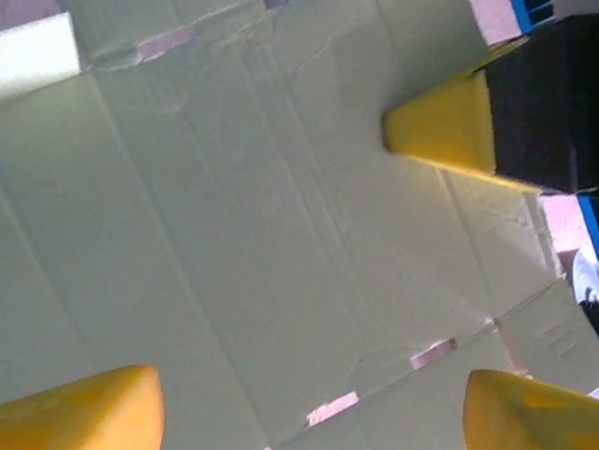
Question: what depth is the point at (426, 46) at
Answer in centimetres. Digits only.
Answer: 20.6

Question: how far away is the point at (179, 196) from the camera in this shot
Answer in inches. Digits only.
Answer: 7.4

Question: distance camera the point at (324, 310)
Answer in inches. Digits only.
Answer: 8.1

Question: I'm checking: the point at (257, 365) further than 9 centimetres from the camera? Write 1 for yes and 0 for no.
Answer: 1

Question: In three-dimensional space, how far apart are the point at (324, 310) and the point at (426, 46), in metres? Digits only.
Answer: 0.105

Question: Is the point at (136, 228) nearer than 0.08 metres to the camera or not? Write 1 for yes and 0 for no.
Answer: 0

